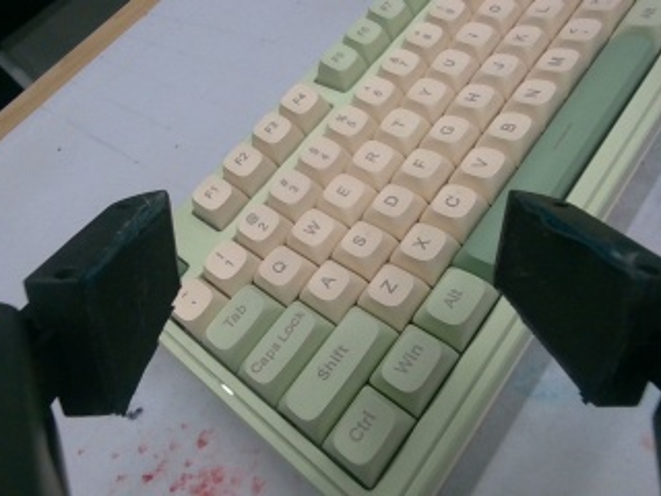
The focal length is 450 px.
between point (x=385, y=153) and point (x=102, y=131) which is further from camera point (x=102, y=131)
how far is it point (x=434, y=455) to point (x=7, y=220)
Use meters. Digits only. 0.294
Please tell me the depth of point (x=7, y=220) as seen from the camera. Use meters. Digits only. 0.280
Tell me the distance between the camera and point (x=288, y=151). Use meters. Digits only. 0.190
Estimate the real-world distance between point (x=288, y=151) and point (x=385, y=153). Use meters. Digits only. 0.043
Where along the depth axis is point (x=564, y=230), counting from the camera? Use meters. Digits only. 0.086
